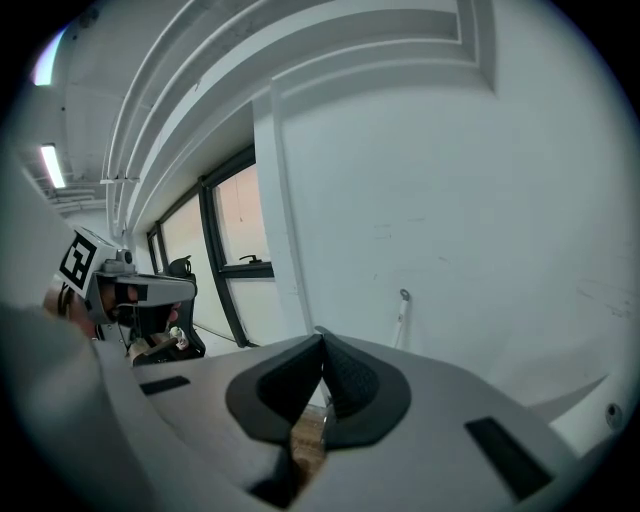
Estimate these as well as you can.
[request] Please tell me whether pixel [356, 139] or pixel [219, 216] is farther from the camera. Answer in JSON.
[reply] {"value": "pixel [219, 216]"}
[request] Judging from the image, how far is pixel [254, 169] from pixel [374, 134]? (in mm) Answer in JSON.
[reply] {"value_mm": 844}
[request] Please report the distance between the lens and pixel [254, 169]. (in mm) Answer in JSON.
[reply] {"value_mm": 909}
[request] What distance is there between pixel [409, 152] and pixel [219, 216]? (in mm) Answer in JSON.
[reply] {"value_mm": 1417}
[request] How far does the camera sit from pixel [235, 336]? (in mm) Answer in JSON.
[reply] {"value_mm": 1324}
[request] Using depth, how far is pixel [405, 348] from pixel [235, 336]? (in mm) Answer in JSON.
[reply] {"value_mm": 1530}
